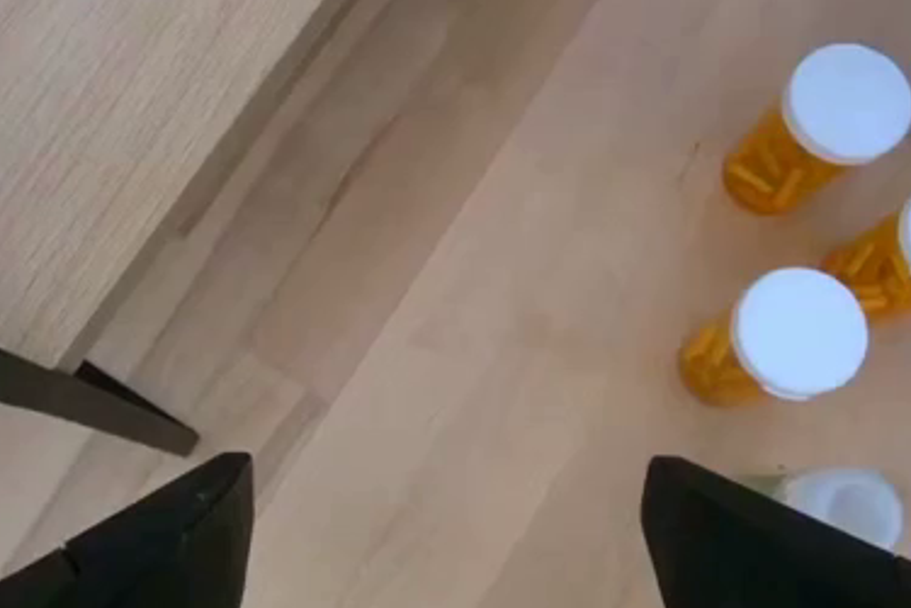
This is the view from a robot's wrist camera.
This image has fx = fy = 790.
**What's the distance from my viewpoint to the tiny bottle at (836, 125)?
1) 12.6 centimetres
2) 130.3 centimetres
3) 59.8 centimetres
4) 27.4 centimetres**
4

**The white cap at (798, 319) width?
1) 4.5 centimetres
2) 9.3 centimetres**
1

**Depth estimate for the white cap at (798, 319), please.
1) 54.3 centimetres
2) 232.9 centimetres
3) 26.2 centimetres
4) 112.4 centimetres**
3

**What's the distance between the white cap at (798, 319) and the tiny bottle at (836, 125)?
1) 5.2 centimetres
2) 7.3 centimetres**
2

